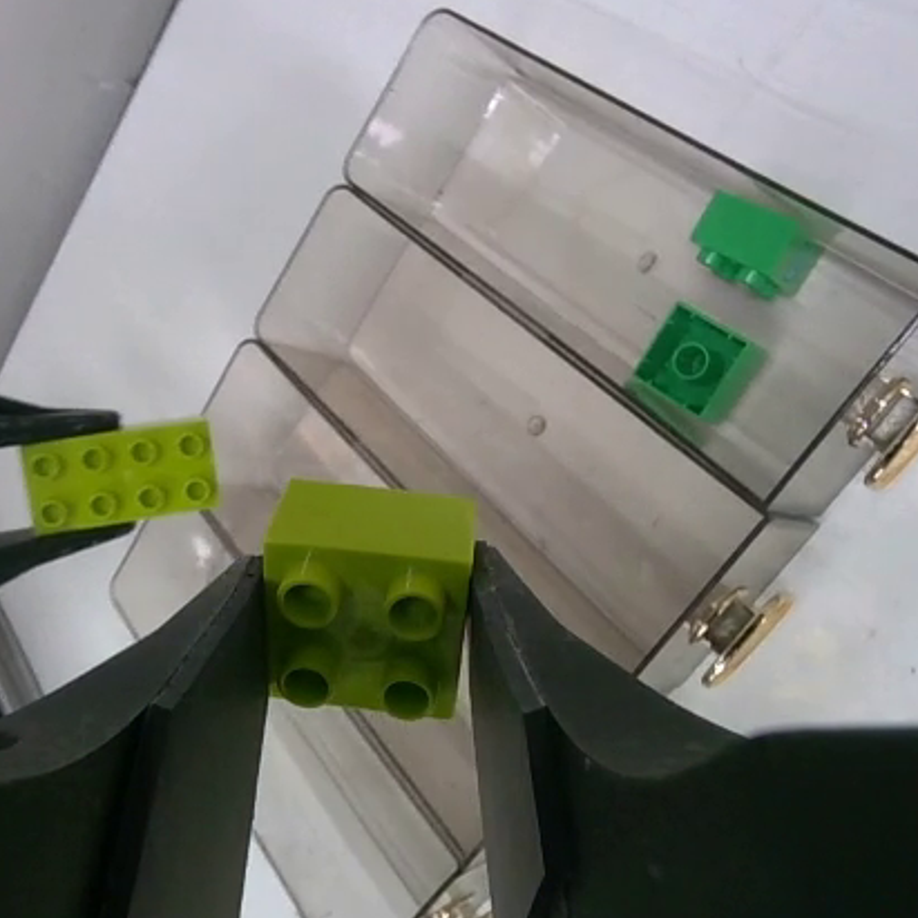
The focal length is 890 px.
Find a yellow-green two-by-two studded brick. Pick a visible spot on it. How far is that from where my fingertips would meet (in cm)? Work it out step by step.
Where the fingertips would meet: at (371, 569), depth ≈ 14.9 cm
Yellow-green two-by-two studded brick: at (369, 586), depth ≈ 13.0 cm
Forward = object depth − fingertip depth = 13.0 − 14.9 = -1.9 cm
Right of the fingertips ≈ 0.0 cm
Down from the fingertips ≈ 0.0 cm
Distance = √(forward² + right² + down²) = √((-1.9)² + 0.0² + 0.0²) = 1.9 cm
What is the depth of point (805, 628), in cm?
29.7
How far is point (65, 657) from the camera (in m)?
0.569
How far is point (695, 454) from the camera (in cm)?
26.5
